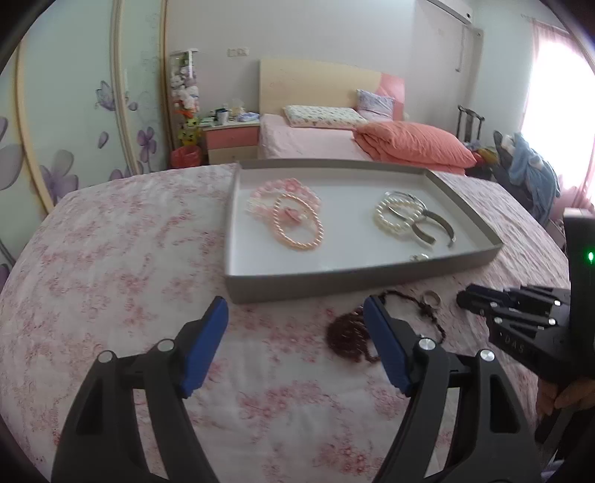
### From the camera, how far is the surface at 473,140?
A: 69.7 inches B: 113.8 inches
A

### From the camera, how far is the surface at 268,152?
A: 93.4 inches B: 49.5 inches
B

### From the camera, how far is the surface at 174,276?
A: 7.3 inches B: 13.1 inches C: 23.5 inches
A

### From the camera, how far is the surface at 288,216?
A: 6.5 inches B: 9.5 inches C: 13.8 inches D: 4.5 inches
B

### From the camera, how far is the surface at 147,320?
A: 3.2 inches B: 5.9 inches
B

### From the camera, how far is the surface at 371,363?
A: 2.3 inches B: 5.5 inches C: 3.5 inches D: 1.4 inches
B

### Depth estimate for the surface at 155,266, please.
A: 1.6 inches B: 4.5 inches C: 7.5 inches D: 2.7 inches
C

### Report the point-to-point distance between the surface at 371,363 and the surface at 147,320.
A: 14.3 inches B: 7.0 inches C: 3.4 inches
B

